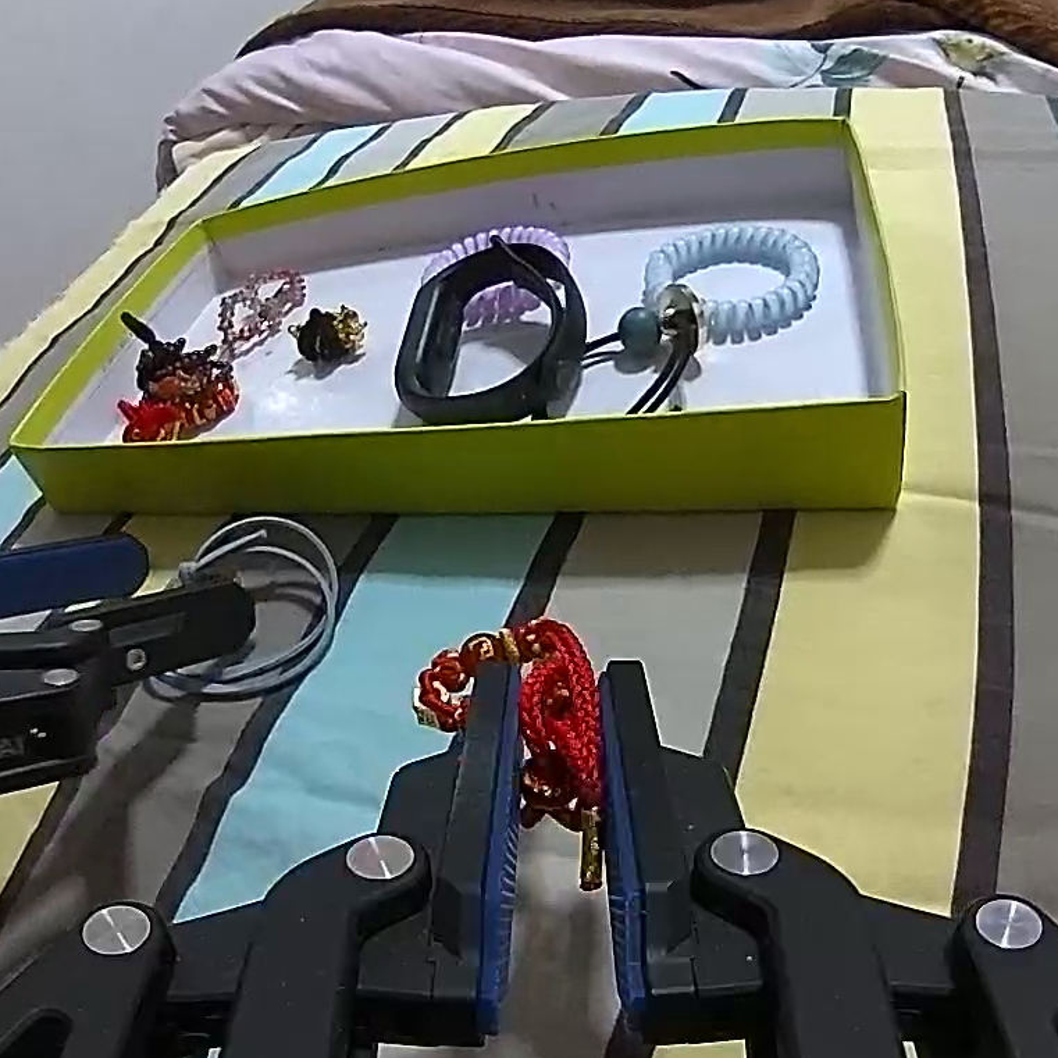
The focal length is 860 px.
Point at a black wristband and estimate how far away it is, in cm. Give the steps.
Position in the image: (435, 317)
Opposite edges: (403, 332), (586, 332)
Apparent size = 586 - 403 = 183 px
True size ≈ 5.5 cm
Depth = focal length · true size / apparent size = 860 · 5.5 / 183 = 25.8 cm
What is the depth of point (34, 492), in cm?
28.7
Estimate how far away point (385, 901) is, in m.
0.07
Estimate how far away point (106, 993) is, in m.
0.05
